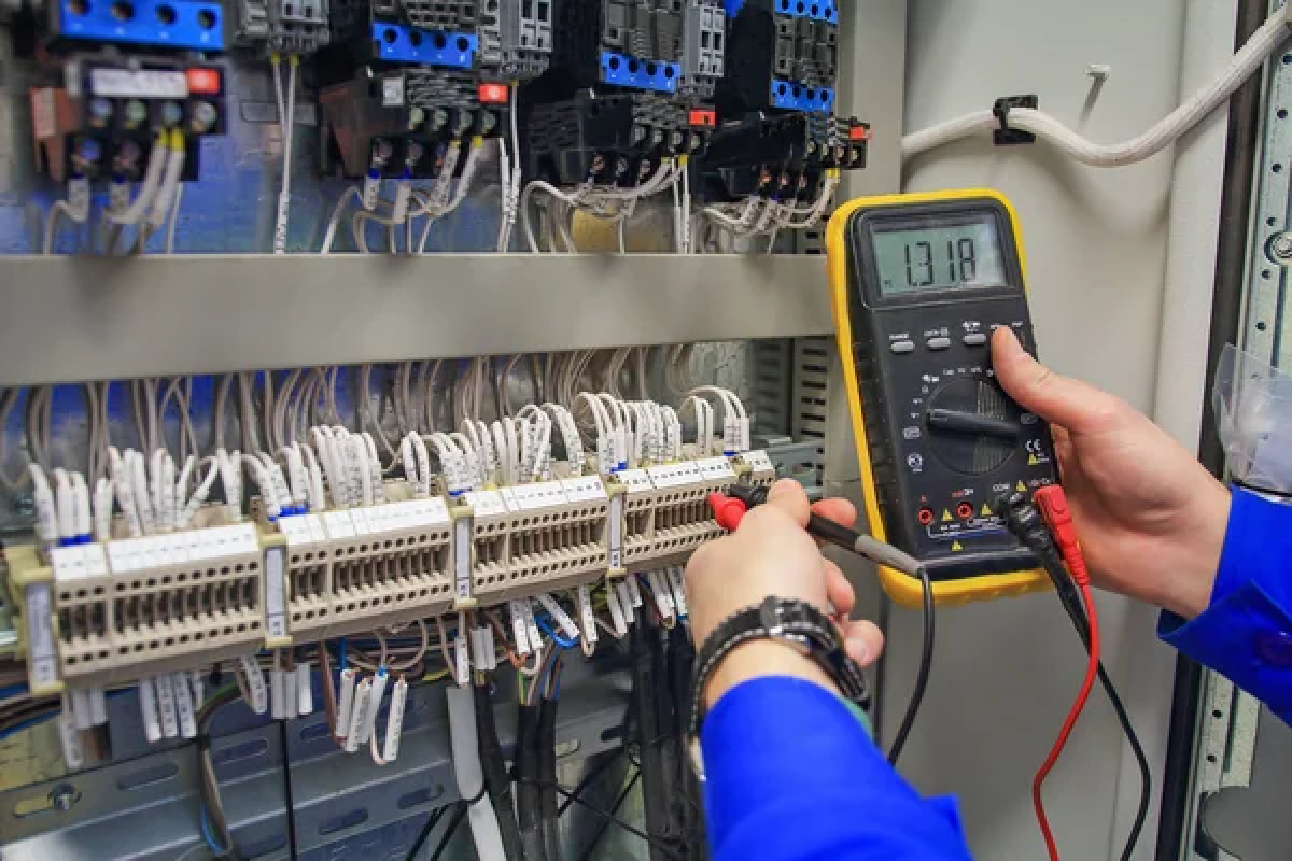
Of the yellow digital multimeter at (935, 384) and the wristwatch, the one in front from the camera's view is the wristwatch.
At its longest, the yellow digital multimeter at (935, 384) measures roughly 0.197 metres.
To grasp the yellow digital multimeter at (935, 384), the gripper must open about 0.093 metres.
